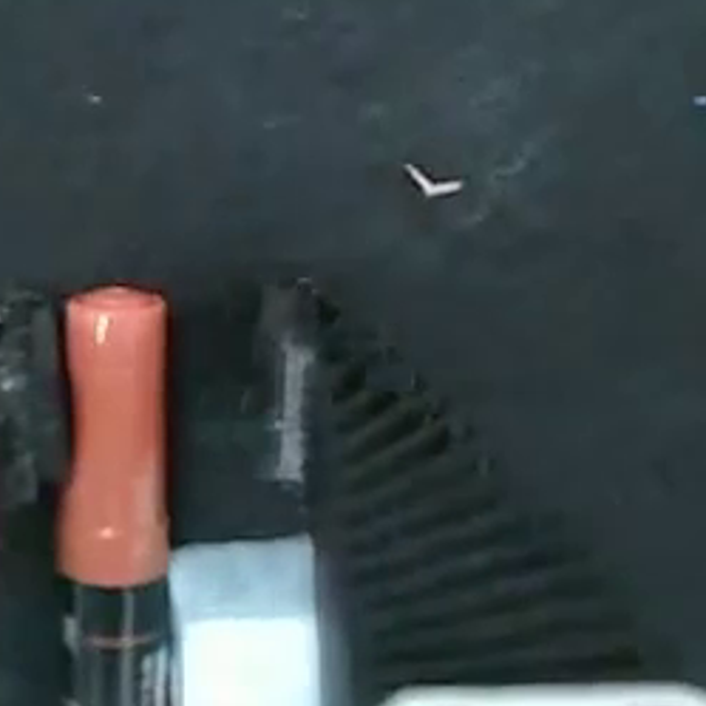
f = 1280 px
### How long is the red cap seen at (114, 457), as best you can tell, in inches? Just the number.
1.1

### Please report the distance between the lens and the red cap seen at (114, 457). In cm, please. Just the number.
11.6

